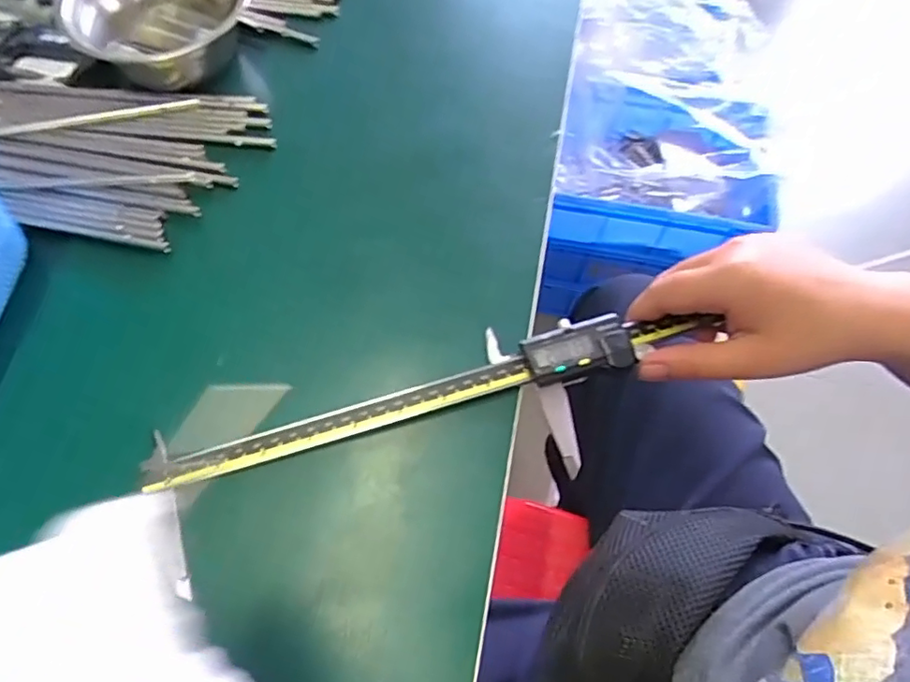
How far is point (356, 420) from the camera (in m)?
0.31
